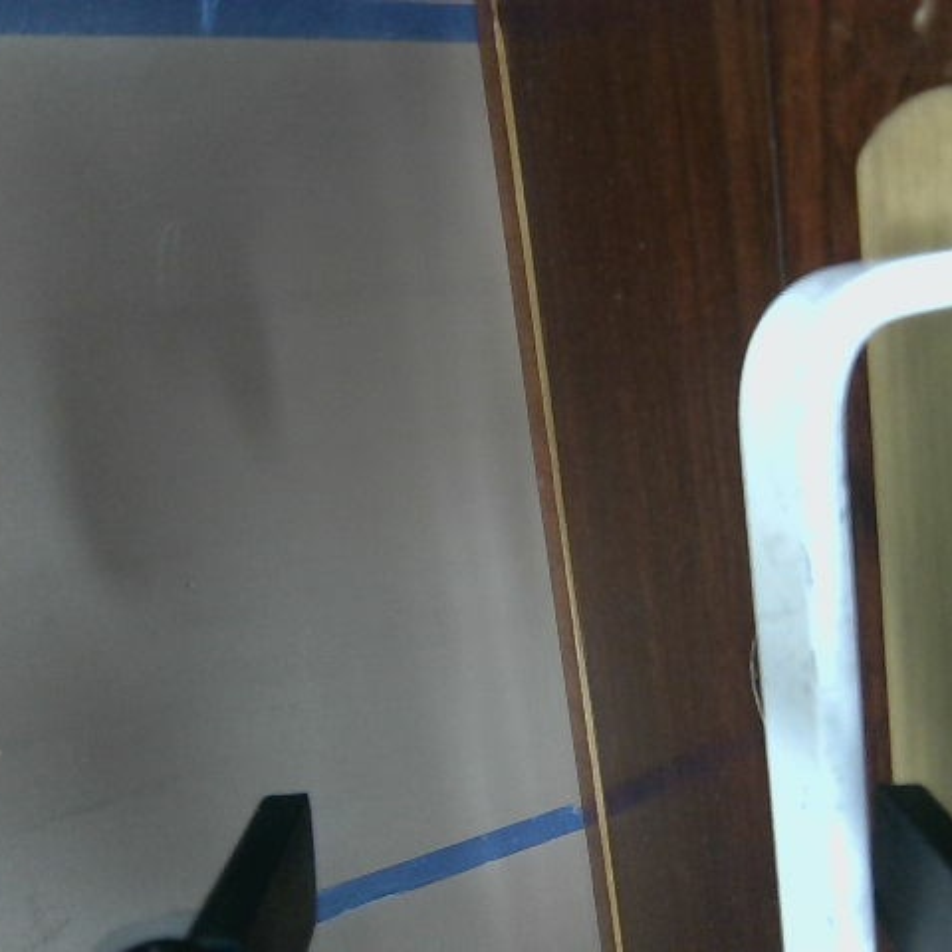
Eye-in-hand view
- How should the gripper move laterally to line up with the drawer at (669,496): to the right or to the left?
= right
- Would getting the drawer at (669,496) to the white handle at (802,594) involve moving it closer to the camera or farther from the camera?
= closer
